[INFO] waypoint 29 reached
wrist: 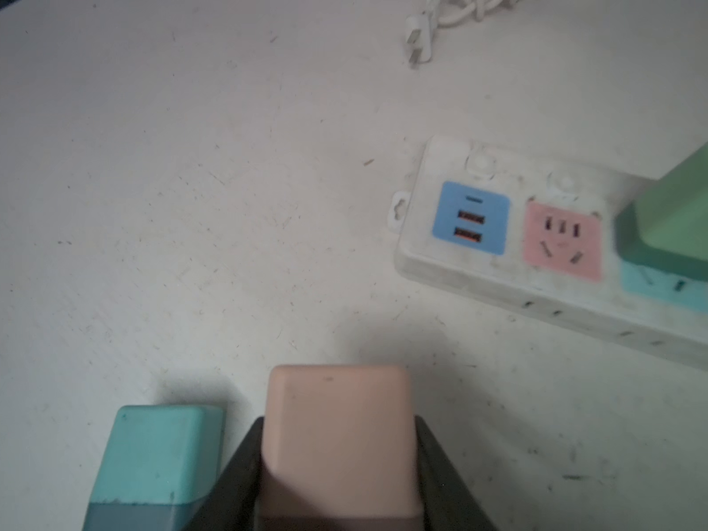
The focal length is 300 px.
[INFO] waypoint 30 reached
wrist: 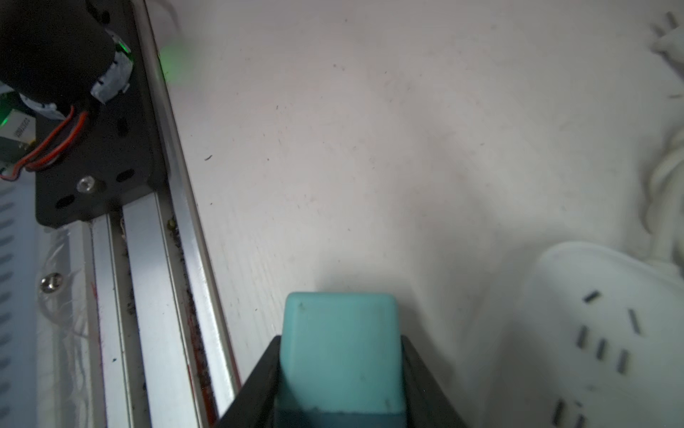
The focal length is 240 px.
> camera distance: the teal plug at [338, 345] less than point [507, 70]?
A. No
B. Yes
B.
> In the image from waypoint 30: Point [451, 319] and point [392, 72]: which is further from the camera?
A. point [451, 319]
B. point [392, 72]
B.
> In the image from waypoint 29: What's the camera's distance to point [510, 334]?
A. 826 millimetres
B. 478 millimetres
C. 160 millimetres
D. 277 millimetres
C.
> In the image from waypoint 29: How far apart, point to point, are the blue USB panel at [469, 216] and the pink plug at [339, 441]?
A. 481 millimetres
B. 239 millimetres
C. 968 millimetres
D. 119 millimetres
D.
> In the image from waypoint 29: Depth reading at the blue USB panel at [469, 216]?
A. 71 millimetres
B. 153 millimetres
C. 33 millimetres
B.
